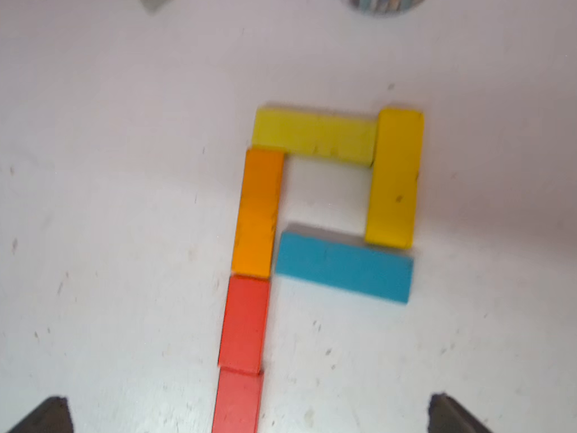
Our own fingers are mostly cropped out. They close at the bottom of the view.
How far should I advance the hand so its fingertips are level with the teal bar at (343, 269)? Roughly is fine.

15 cm

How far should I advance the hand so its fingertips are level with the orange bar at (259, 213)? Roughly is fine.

18 cm

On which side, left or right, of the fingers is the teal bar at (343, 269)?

right

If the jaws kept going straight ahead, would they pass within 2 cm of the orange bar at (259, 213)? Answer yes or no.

no

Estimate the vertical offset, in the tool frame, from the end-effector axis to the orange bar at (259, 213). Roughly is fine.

down by 4 cm

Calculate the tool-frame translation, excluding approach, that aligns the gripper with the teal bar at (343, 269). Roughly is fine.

right by 6 cm; down by 7 cm

